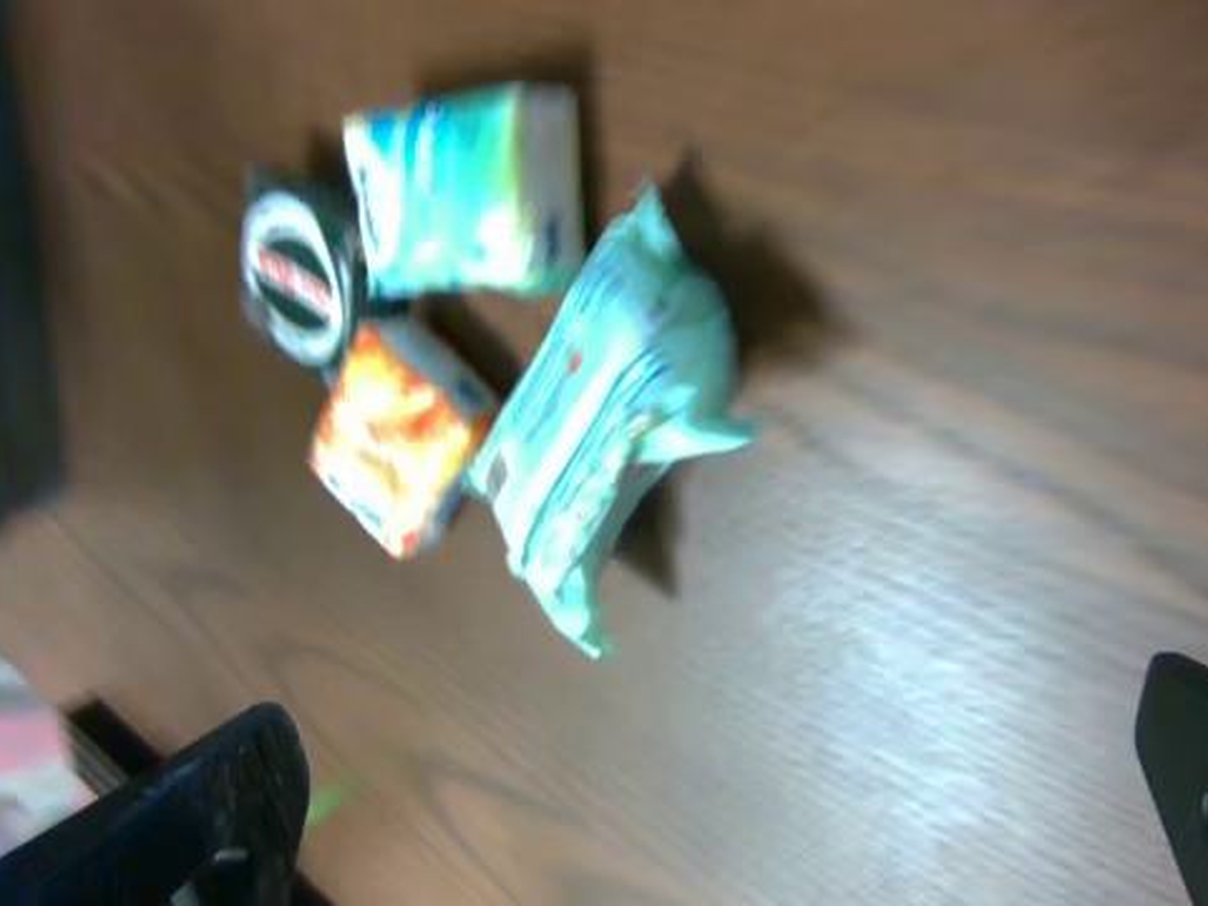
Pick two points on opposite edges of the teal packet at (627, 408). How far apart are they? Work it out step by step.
True size ≈ 10.3 cm
Endpoints: (515, 573), (713, 284)
Size in pixels = √((713 - 515)² + (573 - 284)²) = 350 px
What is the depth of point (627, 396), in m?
0.202
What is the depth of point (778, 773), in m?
0.262
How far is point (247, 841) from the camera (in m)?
0.084
